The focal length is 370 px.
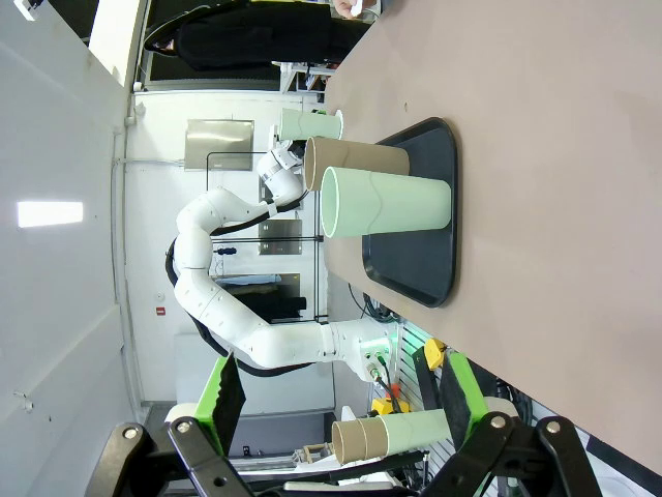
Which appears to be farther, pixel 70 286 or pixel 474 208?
pixel 70 286

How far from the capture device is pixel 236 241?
4.113m

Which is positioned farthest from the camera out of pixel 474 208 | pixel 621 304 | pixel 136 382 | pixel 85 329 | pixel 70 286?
pixel 136 382

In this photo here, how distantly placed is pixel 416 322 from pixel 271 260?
12.288 feet

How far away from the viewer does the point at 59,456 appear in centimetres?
191.9

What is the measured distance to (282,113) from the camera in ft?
2.975

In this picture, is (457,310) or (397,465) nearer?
(457,310)

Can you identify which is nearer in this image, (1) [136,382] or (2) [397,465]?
(2) [397,465]

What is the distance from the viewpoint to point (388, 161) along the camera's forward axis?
22.30 inches

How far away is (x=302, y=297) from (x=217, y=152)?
1.953 meters

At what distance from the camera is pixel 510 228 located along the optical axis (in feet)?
1.194

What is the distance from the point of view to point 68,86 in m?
2.229

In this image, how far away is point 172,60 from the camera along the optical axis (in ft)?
13.035

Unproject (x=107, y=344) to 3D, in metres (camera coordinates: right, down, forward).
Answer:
(-2.318, 0.889, 3.284)

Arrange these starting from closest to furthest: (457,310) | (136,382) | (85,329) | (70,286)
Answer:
(457,310) → (70,286) → (85,329) → (136,382)

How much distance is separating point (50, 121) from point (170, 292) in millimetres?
2460

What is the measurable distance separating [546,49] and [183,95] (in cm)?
453.7

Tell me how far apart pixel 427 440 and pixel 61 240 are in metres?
2.948

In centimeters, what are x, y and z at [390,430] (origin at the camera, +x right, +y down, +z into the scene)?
(10.9, 33.2, 66.4)

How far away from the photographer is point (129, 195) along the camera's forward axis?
3884mm

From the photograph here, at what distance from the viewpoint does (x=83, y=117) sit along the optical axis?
2624 millimetres

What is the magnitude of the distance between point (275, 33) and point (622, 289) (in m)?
2.361

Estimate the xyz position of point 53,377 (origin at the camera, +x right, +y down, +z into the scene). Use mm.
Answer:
(-2041, 873, 2086)
